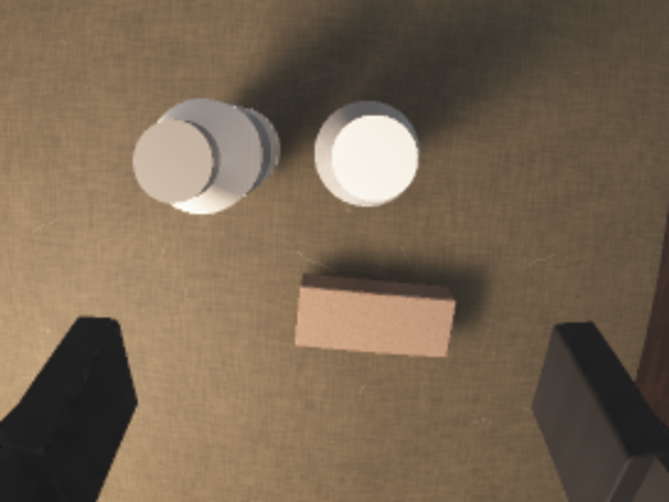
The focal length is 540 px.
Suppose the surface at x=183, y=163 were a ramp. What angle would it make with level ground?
approx. 0°
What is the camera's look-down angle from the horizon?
approx. 77°
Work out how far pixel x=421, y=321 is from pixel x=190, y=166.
approx. 7.0 inches
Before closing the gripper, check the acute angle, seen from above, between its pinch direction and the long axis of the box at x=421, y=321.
approx. 5°
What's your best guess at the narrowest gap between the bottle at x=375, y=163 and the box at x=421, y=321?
approx. 2.3 inches
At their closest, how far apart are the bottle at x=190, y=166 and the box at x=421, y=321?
approx. 2.4 inches
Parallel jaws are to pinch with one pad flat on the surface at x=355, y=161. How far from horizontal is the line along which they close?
approx. 90°
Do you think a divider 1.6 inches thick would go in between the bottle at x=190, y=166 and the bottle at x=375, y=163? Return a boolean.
false
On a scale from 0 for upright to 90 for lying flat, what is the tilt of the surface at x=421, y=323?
approx. 90°
